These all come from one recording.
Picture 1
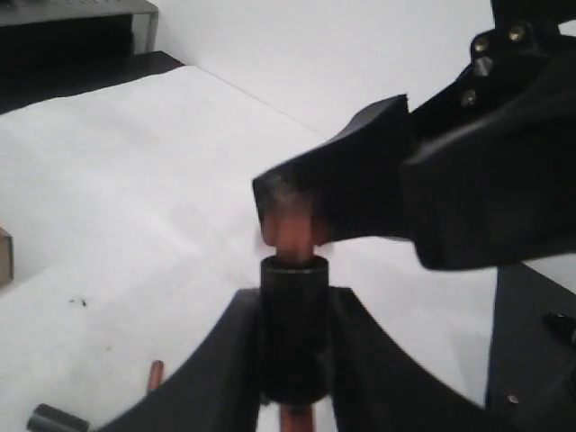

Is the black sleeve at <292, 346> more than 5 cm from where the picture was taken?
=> yep
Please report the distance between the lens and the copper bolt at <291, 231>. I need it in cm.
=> Roughly 11.4 cm from the viewpoint.
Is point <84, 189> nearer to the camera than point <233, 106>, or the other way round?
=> Point <84, 189>, by the look of it.
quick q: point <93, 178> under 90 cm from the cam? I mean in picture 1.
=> yep
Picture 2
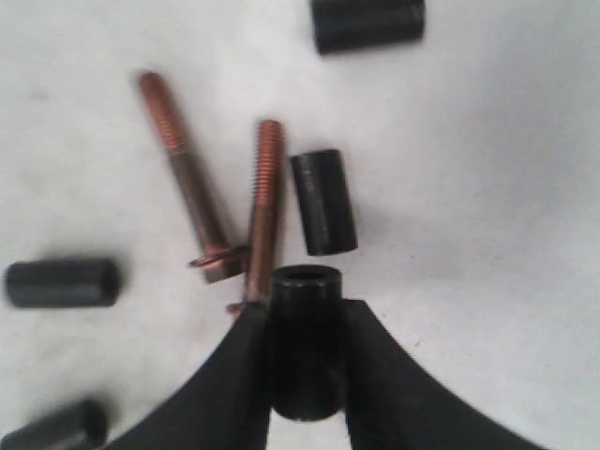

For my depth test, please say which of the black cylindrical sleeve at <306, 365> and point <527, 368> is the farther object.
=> I think point <527, 368>.
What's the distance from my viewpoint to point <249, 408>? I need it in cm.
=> 7.7 cm from the camera.
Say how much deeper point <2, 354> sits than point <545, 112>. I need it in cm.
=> Roughly 2.5 cm farther from the camera.
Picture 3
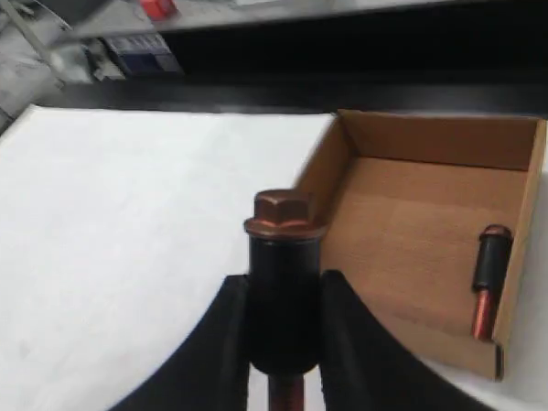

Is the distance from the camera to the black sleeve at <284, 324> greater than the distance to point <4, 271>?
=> nope
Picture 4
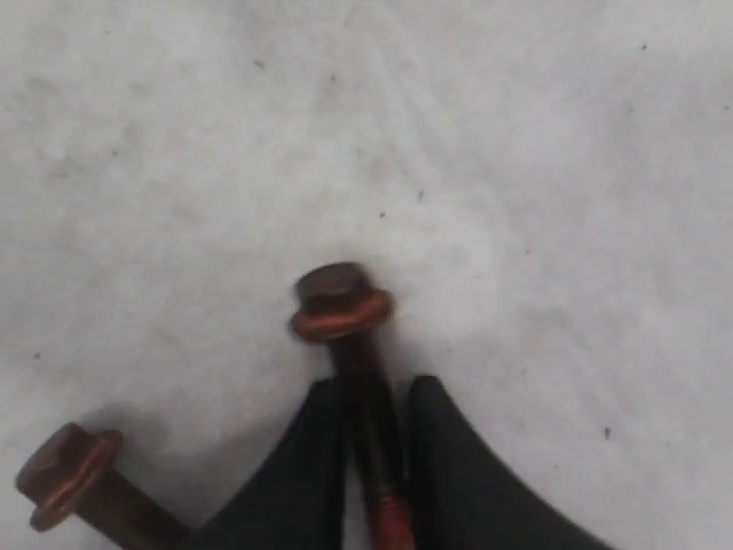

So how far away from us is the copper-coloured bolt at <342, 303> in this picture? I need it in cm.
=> The camera is 10.2 cm from the copper-coloured bolt at <342, 303>.
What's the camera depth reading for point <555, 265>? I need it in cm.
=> About 11.4 cm.
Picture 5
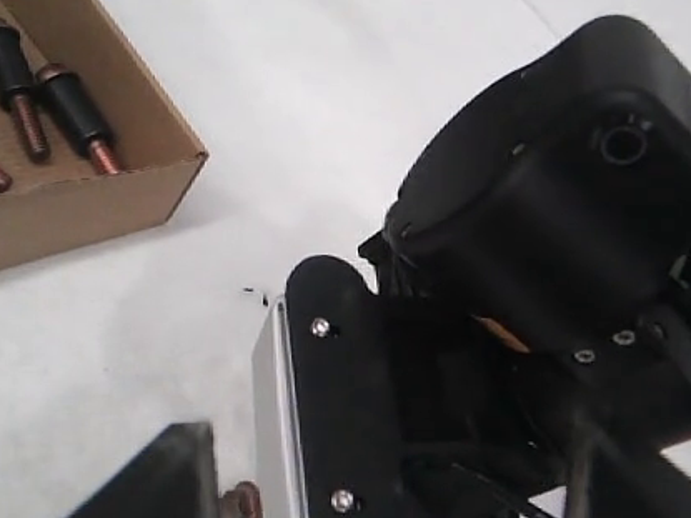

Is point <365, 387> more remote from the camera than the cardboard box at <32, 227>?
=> nope
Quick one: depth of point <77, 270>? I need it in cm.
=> Its depth is about 34.8 cm.
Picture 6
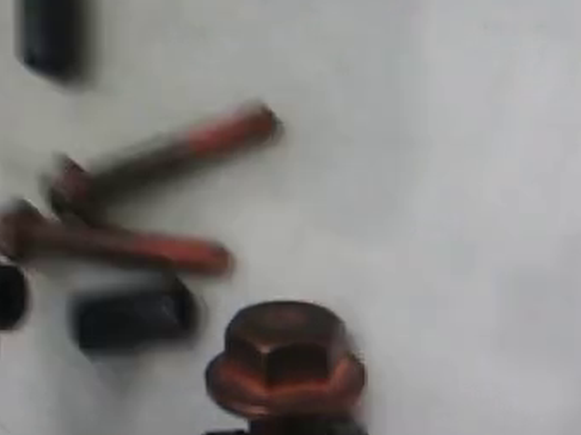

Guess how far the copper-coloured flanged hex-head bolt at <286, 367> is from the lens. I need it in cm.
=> The camera is 9.3 cm from the copper-coloured flanged hex-head bolt at <286, 367>.
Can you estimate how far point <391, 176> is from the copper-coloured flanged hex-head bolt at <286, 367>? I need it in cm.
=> Looks like 15.4 cm.
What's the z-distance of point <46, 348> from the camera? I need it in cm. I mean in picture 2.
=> Estimated at 16.7 cm.
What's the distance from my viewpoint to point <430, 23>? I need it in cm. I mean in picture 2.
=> About 14.6 cm from the camera.
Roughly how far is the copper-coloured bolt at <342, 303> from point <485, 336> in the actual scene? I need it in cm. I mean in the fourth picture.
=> About 3.3 cm, straight-line.
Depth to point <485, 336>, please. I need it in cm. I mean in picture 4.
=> The depth is 11.5 cm.
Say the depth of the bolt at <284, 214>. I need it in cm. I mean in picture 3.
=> It's about 10.4 cm away.
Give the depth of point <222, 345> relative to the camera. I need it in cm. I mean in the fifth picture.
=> Somewhere near 36.3 cm.
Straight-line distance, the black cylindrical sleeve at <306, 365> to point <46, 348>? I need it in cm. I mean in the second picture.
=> About 11.3 cm.
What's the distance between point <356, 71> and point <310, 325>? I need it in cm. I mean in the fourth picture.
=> approx 4.7 cm
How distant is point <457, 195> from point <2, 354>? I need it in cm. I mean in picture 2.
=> The distance is about 16.9 cm.
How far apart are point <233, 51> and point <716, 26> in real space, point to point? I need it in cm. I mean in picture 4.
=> Looks like 9.0 cm.
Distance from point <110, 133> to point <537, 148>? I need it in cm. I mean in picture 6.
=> I get 12.8 cm.
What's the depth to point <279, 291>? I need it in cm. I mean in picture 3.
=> Point <279, 291> sits about 10.5 cm away.
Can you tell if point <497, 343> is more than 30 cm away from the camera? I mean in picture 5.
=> nope
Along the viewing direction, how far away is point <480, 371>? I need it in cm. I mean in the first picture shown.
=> Maybe 44.5 cm.
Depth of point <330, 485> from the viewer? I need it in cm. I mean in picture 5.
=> I'd say 17.0 cm.
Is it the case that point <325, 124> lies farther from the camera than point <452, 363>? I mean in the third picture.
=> yep
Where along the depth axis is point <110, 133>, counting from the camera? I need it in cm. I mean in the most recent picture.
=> I'd estimate 26.3 cm.
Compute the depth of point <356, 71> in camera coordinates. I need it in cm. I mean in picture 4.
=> Close to 10.0 cm.
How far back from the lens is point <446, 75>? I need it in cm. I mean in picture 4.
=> 10.3 cm, roughly.
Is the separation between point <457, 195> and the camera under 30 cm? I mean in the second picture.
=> yep
